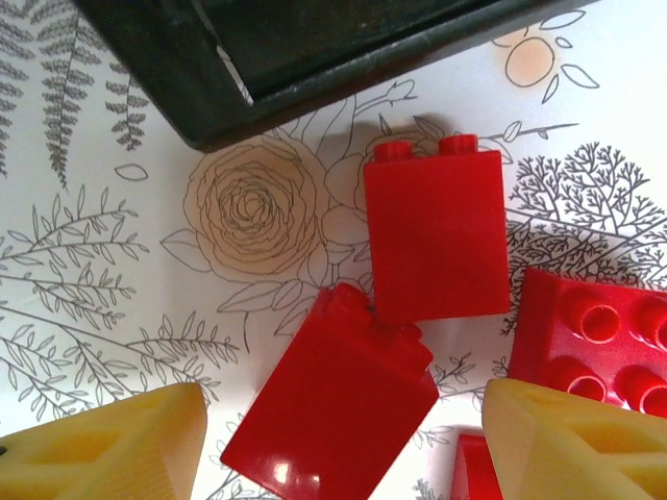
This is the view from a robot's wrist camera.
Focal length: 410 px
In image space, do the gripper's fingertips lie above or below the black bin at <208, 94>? In the 2D image, the gripper's fingertips are below the black bin at <208, 94>.
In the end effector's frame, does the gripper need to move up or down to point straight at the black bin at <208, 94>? Shift up.
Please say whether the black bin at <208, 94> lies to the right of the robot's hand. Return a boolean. False
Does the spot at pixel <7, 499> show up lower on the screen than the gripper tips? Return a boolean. True.
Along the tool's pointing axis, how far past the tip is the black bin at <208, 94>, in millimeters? The black bin at <208, 94>: 7 mm.
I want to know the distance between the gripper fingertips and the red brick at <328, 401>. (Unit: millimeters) I estimate 4 mm.
